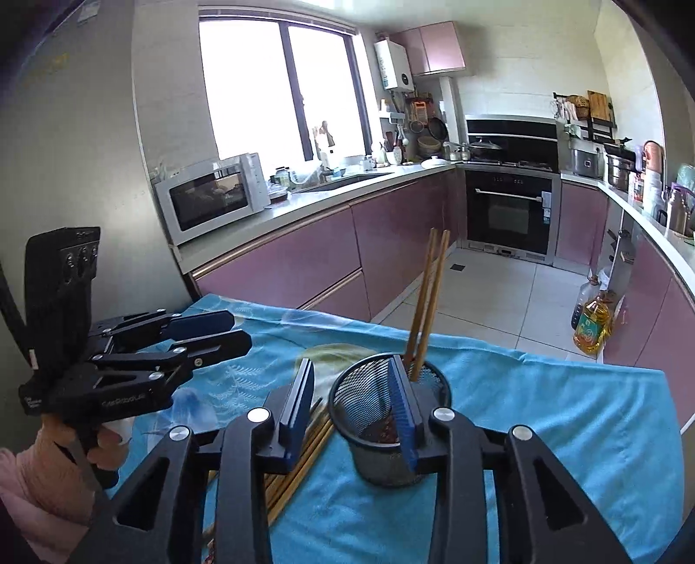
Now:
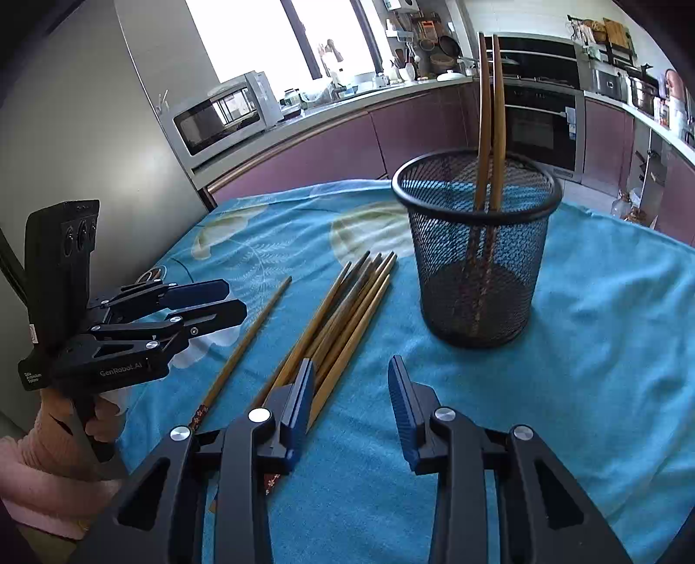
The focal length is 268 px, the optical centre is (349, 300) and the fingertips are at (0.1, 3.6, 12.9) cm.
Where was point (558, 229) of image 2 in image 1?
[483, 383]
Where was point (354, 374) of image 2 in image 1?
[301, 495]
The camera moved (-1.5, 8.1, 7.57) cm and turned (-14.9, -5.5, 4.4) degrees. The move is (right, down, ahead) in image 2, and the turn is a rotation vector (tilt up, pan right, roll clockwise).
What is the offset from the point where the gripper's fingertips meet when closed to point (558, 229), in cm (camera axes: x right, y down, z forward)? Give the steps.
In image 1: (483, 383)
Lens distortion: too large to triangulate
Depth ≈ 19.4 cm
Right of the camera ≈ 20.4 cm
Down from the camera ≈ -7.0 cm
From the fingertips = (right, down, depth) − fingertips = (20.4, -7.0, 19.4) − (0.1, 3.6, 12.9) = (20.3, -10.6, 6.5) cm
Between the fingers? no
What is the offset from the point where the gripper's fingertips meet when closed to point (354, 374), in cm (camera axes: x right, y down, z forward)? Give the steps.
In image 1: (301, 495)
Lens distortion: too large to triangulate
Depth ≈ 17.0 cm
Right of the camera ≈ 0.3 cm
Down from the camera ≈ 4.9 cm
From the fingertips = (right, down, depth) − fingertips = (0.3, 4.9, 17.0) − (0.1, 3.6, 12.9) = (0.2, 1.3, 4.1) cm
Between the fingers? no
